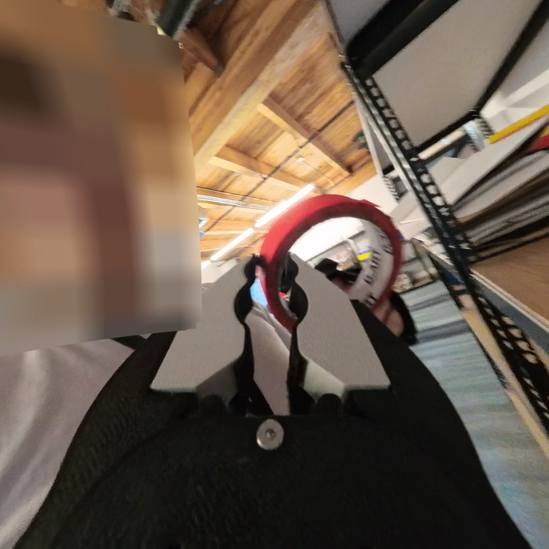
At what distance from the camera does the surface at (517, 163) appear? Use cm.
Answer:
57.4 centimeters.
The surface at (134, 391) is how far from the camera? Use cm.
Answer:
6.2 centimeters.
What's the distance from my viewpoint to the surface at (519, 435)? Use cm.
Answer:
130.3 centimeters.
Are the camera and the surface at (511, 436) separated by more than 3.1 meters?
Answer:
Nope.
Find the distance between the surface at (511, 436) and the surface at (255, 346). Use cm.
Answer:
187.7 centimeters.
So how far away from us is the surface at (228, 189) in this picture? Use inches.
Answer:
170.4 inches.
